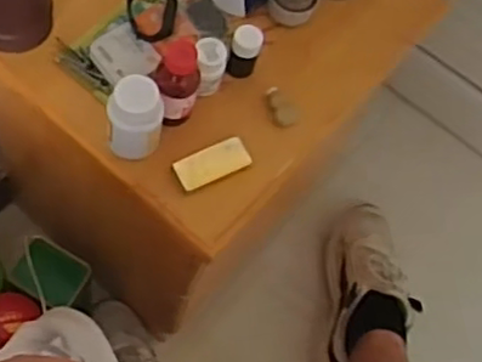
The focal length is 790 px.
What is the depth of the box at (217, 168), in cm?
79.0
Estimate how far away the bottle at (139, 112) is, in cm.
75.8
